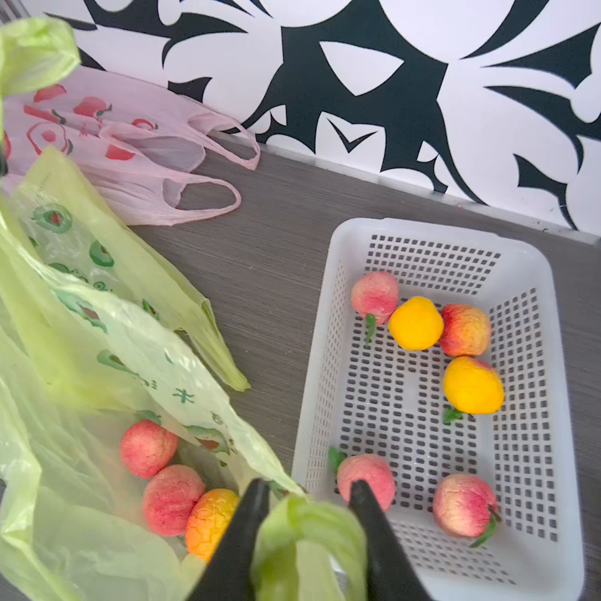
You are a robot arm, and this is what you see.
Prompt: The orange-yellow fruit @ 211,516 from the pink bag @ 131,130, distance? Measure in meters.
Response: ~0.572 m

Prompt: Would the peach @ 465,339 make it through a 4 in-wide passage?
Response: yes

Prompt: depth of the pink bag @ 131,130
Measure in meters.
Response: ~0.574 m

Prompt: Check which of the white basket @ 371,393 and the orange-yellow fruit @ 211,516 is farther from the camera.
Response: the white basket

